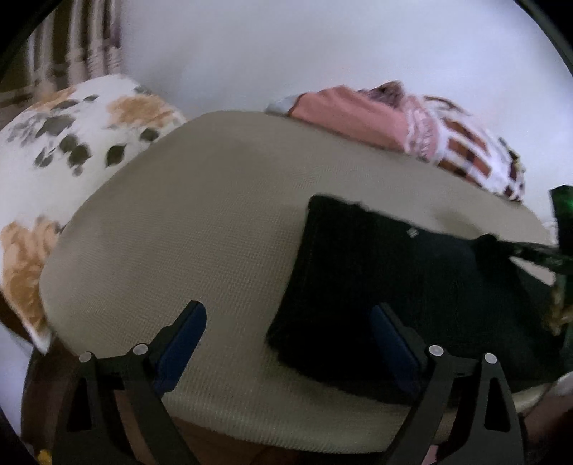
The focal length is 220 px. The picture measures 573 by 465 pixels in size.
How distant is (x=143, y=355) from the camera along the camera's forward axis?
0.06m

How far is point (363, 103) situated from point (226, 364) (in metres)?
0.51

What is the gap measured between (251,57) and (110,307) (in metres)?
0.67

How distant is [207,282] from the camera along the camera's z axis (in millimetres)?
190

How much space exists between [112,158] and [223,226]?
290 mm

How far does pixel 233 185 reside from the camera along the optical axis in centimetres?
28.6

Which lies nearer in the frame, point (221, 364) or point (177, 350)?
point (177, 350)

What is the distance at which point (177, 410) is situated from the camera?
0.11 meters

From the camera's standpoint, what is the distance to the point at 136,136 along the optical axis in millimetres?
336

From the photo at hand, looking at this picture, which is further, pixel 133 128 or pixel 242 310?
pixel 133 128

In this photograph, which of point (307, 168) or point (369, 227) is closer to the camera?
point (369, 227)

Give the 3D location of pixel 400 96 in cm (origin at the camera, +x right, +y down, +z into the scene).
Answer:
(29.0, -37.7, 42.0)

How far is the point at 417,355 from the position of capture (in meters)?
0.07

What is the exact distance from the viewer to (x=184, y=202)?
256mm

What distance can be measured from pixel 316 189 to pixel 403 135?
0.899 ft

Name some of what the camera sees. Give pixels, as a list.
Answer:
- floral pillow [64,161]

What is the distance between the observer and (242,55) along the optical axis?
1.499ft

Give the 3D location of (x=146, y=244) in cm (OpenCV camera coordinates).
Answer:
(-15.6, 0.2, 20.9)
